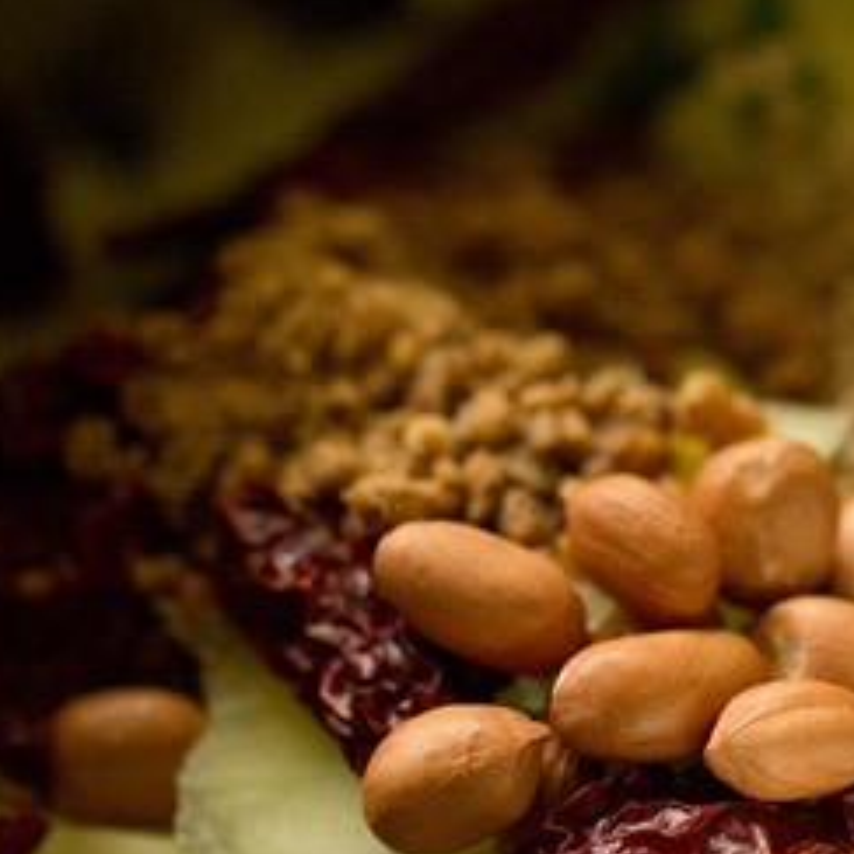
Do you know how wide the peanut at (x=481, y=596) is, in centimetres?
0.8 centimetres
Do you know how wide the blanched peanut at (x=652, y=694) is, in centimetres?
0.9 centimetres
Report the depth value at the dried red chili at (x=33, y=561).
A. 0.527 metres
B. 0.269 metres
B
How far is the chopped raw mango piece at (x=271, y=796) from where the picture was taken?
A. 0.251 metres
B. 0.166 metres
A
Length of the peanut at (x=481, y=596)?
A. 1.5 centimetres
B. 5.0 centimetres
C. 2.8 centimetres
A
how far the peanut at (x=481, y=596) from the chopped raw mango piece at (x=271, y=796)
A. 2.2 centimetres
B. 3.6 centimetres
A
